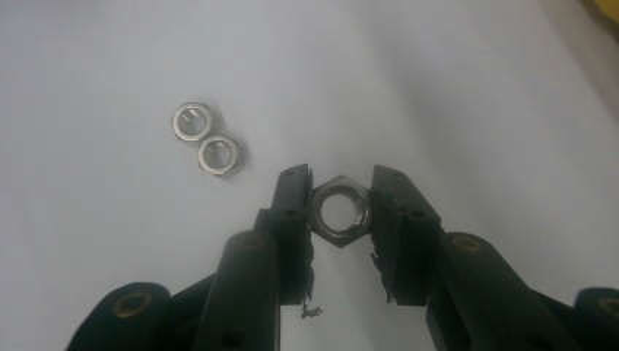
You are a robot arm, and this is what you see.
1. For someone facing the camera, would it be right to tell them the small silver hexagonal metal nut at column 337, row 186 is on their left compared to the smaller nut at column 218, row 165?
yes
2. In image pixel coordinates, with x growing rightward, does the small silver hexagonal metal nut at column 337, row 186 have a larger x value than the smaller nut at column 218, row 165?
yes
